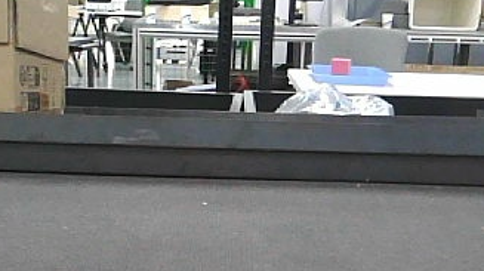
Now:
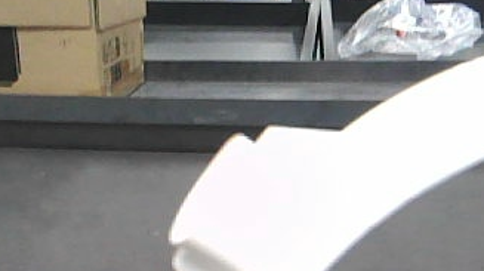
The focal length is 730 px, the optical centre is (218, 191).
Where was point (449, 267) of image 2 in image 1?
[375, 255]
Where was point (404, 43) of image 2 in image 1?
hidden
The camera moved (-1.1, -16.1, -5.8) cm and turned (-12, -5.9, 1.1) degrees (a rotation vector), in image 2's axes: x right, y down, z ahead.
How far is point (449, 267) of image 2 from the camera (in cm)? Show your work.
In image 1: (375, 255)
Lens distortion: small
Corrected for the turn = (375, 255) rotated by (12, 5.9, -1.1) degrees = (457, 97)
Parallax in y = 97 - 267 = -170 px
Pixels from centre = 97 - 191 = -94 px
Depth = (focal length × move down - pixels from centre × move ahead) / parallax = (730 × (-16.1) - (-94) × (-5.8)) / (-170) = (-11753 - 545.2) / (-170) = -12298.2 / (-170) = 72.3 cm
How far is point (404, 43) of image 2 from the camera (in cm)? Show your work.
In image 1: hidden, so can't triangulate
Depth ≈ 158.0 cm
